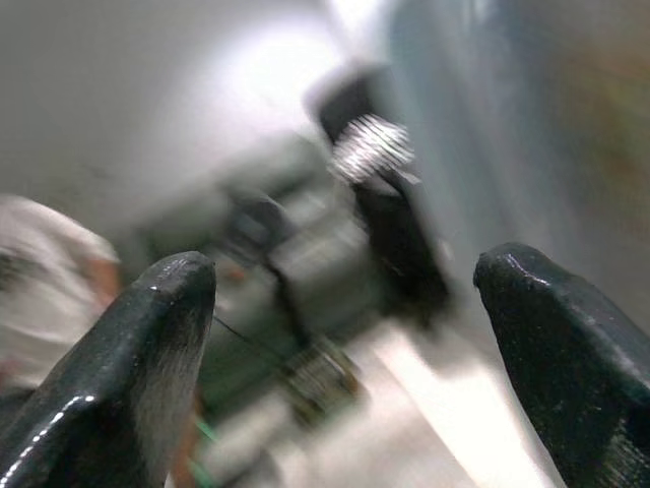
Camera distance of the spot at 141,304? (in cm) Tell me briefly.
Somewhere near 7.0 centimetres.

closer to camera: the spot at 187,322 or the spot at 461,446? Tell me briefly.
The spot at 187,322 is closer.

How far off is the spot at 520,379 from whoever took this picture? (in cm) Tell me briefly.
Approximately 8.3 centimetres.

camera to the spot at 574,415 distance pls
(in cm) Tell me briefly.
Around 6.8 centimetres.

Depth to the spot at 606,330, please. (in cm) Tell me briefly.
Maybe 6.3 centimetres.

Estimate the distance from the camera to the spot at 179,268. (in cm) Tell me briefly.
Approximately 8.4 centimetres.

